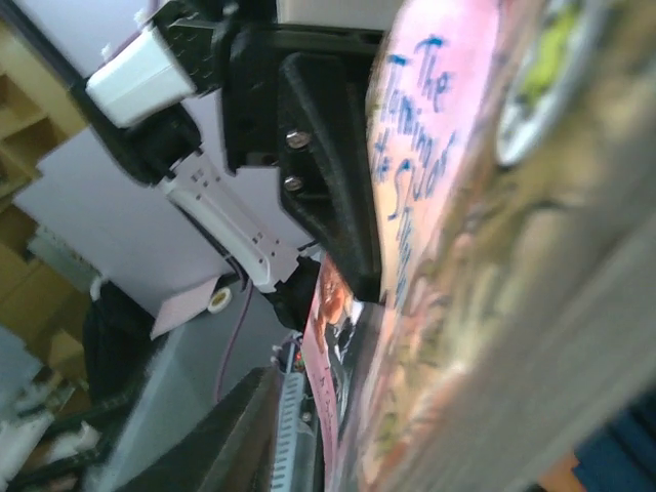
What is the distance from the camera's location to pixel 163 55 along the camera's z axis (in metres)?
0.292

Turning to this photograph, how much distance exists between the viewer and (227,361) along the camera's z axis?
71.8 centimetres

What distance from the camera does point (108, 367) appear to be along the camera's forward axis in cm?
90.3

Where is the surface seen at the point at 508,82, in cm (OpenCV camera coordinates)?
(2.6, -2.4, 5.8)

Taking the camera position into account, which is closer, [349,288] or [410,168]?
[410,168]

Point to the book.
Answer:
(461, 256)

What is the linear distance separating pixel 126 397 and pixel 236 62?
0.841 meters

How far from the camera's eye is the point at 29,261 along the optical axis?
8.858 feet

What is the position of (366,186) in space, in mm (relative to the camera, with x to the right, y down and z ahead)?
(11, -18, 121)

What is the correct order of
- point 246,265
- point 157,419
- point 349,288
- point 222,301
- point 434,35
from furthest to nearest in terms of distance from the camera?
point 222,301 > point 157,419 > point 246,265 > point 349,288 > point 434,35

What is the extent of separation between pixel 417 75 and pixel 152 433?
76.2 cm

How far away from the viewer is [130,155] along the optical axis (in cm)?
43.5

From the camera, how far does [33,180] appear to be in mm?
856

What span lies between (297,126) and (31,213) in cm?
102.4

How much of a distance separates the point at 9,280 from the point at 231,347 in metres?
2.587

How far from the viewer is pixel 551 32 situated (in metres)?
0.050

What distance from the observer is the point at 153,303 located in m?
1.064

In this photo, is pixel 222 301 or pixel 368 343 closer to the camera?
pixel 368 343
